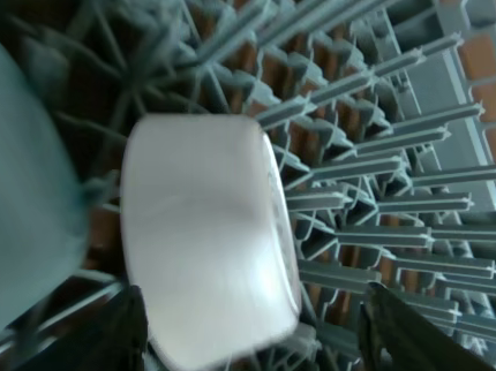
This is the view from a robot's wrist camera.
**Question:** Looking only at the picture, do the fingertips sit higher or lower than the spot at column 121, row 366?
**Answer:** higher

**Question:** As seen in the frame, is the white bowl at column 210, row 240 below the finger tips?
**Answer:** no

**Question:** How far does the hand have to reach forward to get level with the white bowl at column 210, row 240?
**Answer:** approximately 3.7 cm

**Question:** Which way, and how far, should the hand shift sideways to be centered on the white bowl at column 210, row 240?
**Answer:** left 1.3 cm

